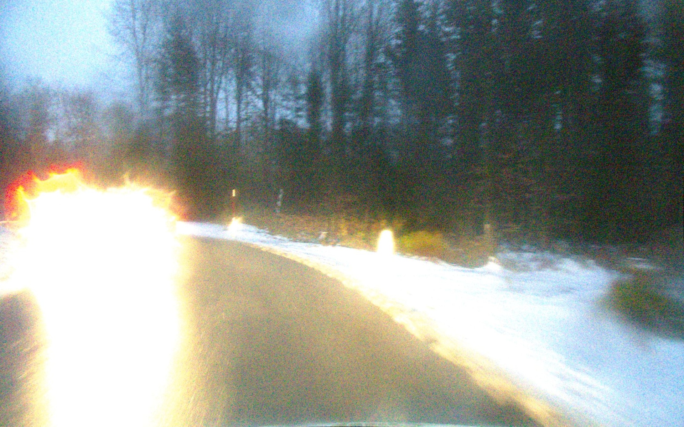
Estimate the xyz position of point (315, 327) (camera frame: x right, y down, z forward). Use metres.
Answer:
(-0.42, 1.47, 7.56)

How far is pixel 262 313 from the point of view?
8.58 m

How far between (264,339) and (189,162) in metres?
39.0

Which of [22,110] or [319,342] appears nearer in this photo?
[319,342]

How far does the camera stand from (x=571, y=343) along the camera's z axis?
27.1 feet

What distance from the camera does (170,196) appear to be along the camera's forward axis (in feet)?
143

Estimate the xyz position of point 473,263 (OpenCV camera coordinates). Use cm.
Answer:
(412, 166, 1889)

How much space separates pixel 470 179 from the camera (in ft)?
98.0

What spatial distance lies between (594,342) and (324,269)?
22.5ft

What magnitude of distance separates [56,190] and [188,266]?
11160mm

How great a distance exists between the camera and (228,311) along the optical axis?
8.86 m

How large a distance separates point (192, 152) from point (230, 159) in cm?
881

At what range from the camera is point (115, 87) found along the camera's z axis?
55.6 metres

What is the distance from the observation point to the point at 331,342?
6.90 meters

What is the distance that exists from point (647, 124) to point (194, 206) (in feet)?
103

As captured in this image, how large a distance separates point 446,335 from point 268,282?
588 cm

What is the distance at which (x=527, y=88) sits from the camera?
5308 centimetres

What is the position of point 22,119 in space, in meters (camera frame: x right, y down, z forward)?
(-6.05, -1.61, 10.70)

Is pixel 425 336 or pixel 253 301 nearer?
pixel 425 336

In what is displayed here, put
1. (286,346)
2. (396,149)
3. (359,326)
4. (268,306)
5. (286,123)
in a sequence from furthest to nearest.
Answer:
(286,123)
(396,149)
(268,306)
(359,326)
(286,346)

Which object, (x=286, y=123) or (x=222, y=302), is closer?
(x=222, y=302)

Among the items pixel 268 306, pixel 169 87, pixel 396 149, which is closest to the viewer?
pixel 268 306

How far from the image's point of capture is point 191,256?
64.4 feet
